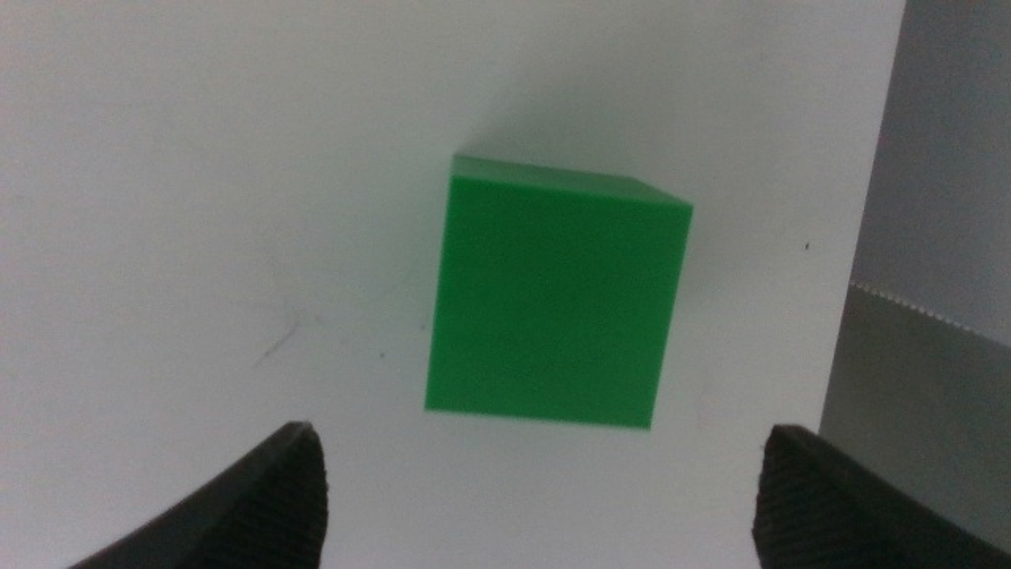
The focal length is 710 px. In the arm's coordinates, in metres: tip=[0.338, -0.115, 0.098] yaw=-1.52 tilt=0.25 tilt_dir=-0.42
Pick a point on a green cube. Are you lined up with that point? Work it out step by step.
Green cube: pixel (563, 239)
Where the gripper would land: (515, 422)
Offset right in the image ≈ 0.009 m
Offset up in the image ≈ 0.039 m
Image right, in the arm's axes = (cos(yaw), sin(yaw)) = (cos(-1.52), sin(-1.52)) = (0.051, -0.999)
Image up, in the arm's axes = (-sin(yaw), cos(yaw)) = (0.999, 0.051)
Move = offset right * image right + offset up * image up = 0.009 * (0.051, -0.999) + 0.039 * (0.999, 0.051) = (0.039, -0.007) m
Target = tip + move = (0.338, -0.115) + (0.039, -0.007) = (0.377, -0.122) m
Distance to move = sqrt(0.039^2 + (-0.007)^2) = 0.040 m
Lined up (within 0.02 m)? 0.040 >= 0.02, so no
